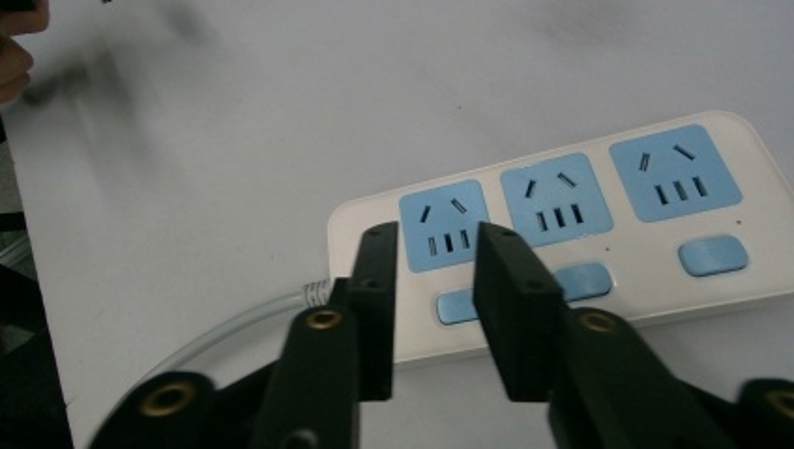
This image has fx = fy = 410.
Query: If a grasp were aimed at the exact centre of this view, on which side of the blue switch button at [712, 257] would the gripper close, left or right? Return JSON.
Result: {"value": "left"}
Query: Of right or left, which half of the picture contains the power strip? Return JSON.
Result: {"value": "right"}
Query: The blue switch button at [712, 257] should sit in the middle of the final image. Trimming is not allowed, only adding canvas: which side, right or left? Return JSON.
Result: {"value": "right"}
